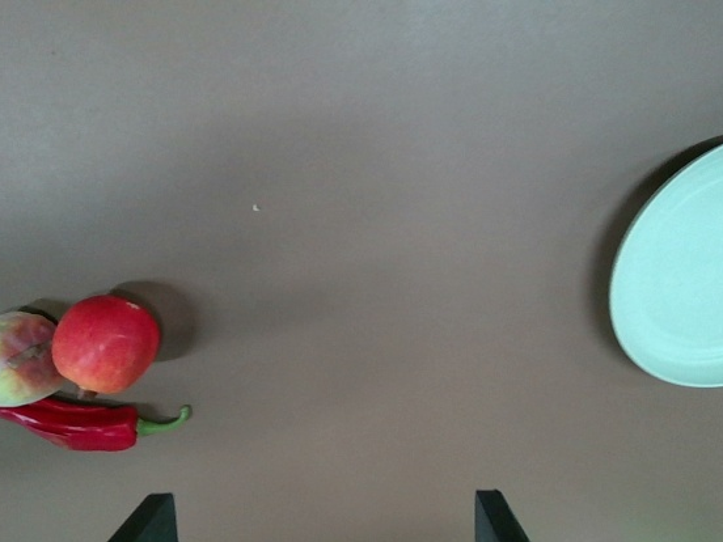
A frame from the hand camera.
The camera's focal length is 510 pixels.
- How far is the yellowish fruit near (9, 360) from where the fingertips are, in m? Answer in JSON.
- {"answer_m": 0.348}
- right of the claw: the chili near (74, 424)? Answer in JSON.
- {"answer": false}
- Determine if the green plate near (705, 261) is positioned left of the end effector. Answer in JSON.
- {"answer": false}
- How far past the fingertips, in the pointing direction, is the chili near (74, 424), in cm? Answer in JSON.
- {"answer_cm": 28.8}
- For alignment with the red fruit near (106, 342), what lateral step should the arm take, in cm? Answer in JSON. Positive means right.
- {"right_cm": -18.0}
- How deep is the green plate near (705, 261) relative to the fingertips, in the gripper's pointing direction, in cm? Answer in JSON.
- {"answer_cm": 27.0}
